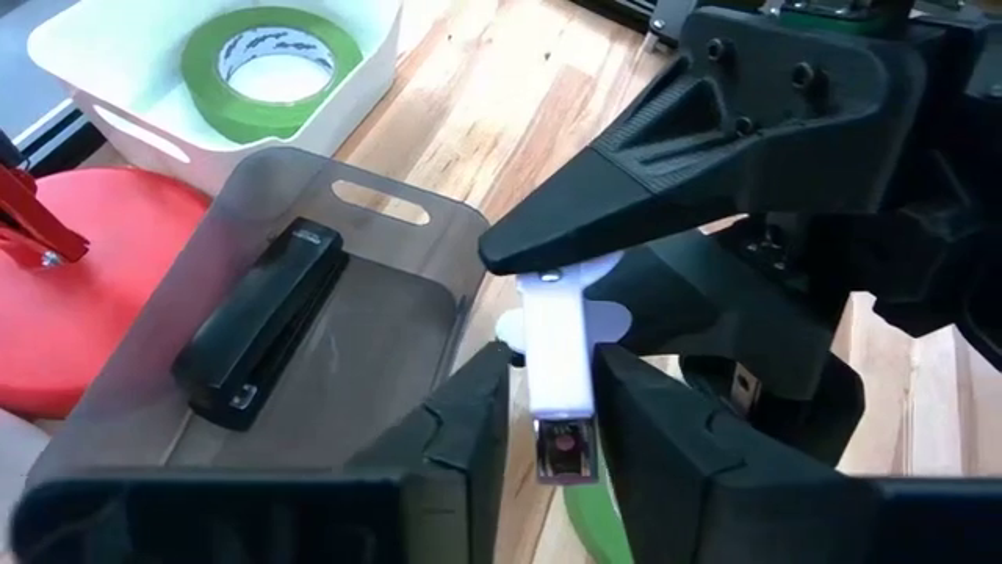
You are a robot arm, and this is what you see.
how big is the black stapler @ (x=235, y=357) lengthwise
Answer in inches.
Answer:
4.7
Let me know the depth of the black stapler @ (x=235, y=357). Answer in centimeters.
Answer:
24.2
